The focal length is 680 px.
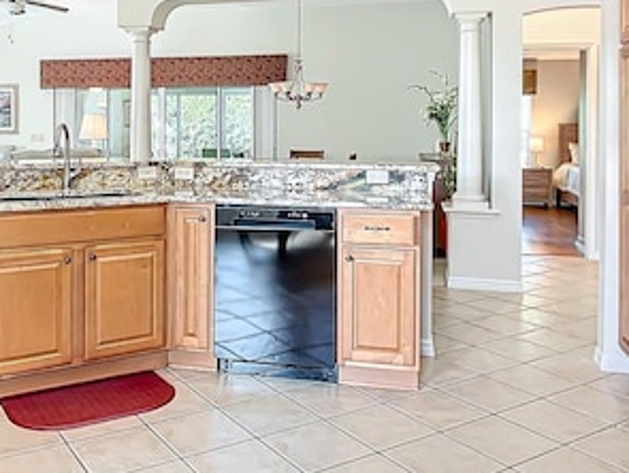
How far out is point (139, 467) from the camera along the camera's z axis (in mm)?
2554

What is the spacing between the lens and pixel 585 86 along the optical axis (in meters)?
7.46

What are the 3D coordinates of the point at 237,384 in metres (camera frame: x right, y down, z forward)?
(-0.38, 0.69, 3.40)

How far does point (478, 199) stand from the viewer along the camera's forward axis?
5.45 meters

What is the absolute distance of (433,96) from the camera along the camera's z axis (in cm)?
842

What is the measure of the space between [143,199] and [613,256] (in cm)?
237

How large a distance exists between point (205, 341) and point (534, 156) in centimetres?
884

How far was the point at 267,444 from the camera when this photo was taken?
9.17 ft

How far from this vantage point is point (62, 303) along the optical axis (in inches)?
123

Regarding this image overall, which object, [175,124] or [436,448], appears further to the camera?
[175,124]

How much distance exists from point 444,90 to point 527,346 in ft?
16.2

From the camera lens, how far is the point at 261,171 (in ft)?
12.4

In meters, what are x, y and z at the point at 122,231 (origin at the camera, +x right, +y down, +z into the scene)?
(-0.94, -0.03, 3.27)

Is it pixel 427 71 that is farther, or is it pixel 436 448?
pixel 427 71

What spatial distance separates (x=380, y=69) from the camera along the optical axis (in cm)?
870

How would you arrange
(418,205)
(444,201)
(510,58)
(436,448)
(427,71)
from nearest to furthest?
(436,448) → (418,205) → (510,58) → (444,201) → (427,71)

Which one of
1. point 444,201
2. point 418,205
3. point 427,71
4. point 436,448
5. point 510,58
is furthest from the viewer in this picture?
point 427,71

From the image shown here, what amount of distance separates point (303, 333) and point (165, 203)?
933 millimetres

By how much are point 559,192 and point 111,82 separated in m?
6.85

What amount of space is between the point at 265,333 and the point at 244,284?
261 millimetres

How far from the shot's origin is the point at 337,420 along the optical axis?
3043 mm

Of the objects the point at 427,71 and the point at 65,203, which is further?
the point at 427,71

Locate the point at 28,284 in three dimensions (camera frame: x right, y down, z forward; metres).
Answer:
(-1.30, 0.22, 3.03)
